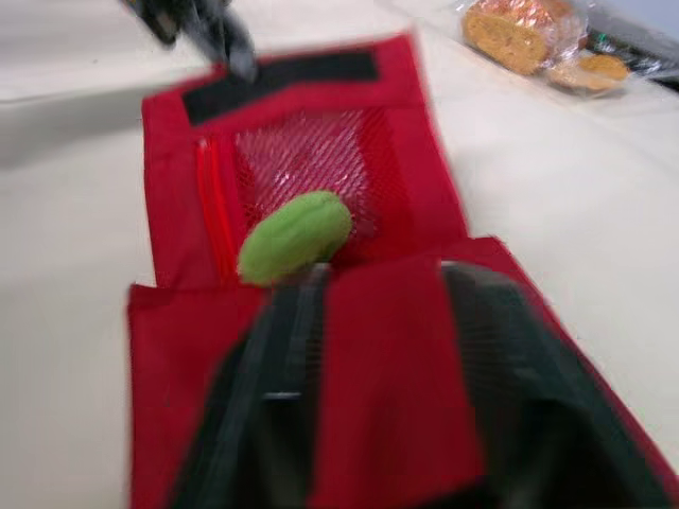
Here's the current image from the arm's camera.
Prompt: What distance is the surface at (479, 46) from the camera at?
Response: about 20.1 inches

Prompt: Find the distance between the surface at (499, 295) and the camera.
Response: about 2.9 inches

Prompt: does the camera sit more than 15 inches from the surface at (401, 94)
(yes/no)
Response: no

